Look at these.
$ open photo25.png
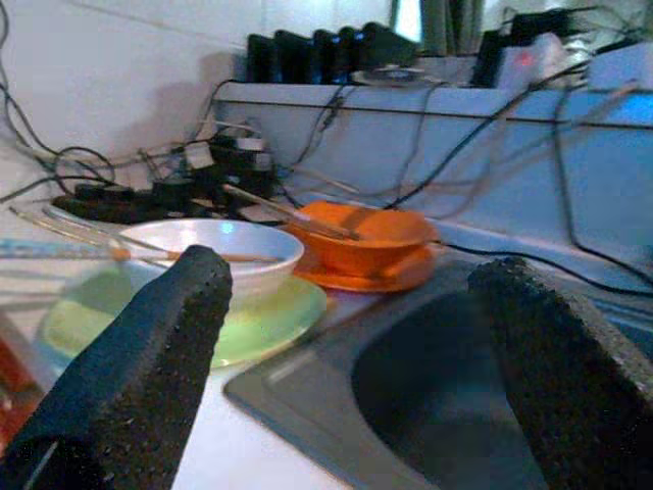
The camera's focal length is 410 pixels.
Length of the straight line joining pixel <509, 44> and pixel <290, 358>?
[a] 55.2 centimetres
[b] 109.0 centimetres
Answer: [a] 55.2 centimetres
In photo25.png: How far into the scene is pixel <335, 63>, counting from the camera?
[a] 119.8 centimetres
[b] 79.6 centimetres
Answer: [b] 79.6 centimetres
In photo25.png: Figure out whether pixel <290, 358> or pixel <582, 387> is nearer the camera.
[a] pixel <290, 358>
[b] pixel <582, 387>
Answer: [b] pixel <582, 387>
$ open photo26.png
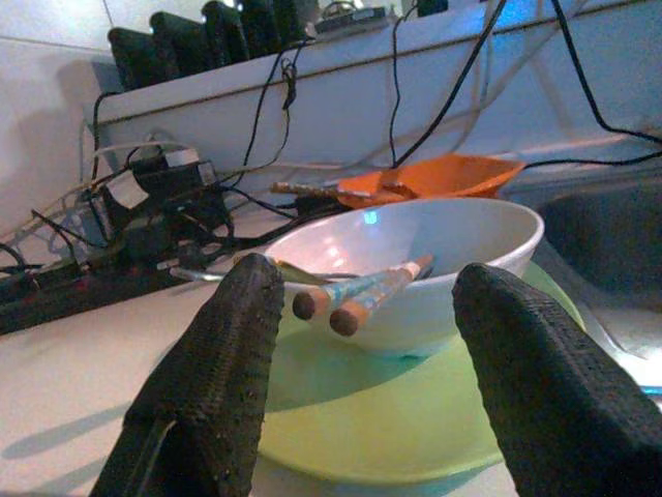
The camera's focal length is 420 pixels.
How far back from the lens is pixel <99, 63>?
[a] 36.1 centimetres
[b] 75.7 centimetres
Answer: [b] 75.7 centimetres
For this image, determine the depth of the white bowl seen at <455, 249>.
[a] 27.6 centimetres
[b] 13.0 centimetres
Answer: [a] 27.6 centimetres
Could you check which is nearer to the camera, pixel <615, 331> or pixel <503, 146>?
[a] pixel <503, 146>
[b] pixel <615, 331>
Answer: [b] pixel <615, 331>
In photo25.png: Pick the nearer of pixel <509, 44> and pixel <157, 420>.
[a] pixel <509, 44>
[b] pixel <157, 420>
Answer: [b] pixel <157, 420>
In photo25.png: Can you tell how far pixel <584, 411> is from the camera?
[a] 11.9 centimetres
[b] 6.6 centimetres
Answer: [b] 6.6 centimetres
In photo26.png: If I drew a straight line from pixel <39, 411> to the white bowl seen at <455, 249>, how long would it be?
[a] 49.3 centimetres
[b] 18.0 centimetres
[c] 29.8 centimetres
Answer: [c] 29.8 centimetres
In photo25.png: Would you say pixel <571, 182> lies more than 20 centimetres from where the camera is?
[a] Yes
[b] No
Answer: [a] Yes
